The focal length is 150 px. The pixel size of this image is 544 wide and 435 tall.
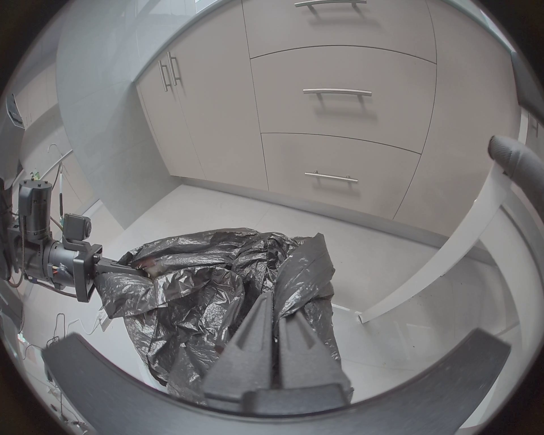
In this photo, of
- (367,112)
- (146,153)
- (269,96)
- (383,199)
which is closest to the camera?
(367,112)

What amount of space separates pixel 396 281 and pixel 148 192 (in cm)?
131.7

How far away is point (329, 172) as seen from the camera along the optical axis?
0.41 metres

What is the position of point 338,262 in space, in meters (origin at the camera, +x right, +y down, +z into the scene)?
(0.215, 0.143, 0.438)

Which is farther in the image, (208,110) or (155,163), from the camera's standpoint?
(155,163)

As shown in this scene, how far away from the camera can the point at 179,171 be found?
0.79 metres

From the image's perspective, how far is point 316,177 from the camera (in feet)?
1.43

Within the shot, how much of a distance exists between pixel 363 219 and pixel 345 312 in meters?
0.34

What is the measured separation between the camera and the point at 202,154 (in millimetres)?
602

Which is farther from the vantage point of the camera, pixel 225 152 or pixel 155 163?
pixel 155 163

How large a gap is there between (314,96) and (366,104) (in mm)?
124

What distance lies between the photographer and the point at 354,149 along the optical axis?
1.076ft

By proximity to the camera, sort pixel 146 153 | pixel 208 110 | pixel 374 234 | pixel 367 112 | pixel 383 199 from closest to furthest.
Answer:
pixel 367 112, pixel 383 199, pixel 208 110, pixel 374 234, pixel 146 153

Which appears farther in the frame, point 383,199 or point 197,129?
point 197,129

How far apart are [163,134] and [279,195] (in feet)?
2.38

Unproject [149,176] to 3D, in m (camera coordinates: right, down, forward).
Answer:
(-0.783, -0.262, 0.748)

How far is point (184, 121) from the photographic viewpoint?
1.674 feet

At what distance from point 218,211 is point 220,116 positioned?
42.5 cm

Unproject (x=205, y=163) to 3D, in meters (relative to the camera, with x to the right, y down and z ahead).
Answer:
(-0.312, -0.253, 0.636)

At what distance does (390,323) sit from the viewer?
0.892 ft

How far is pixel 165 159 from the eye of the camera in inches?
30.87

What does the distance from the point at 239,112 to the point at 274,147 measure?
161 mm

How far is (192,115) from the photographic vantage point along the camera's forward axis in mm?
475
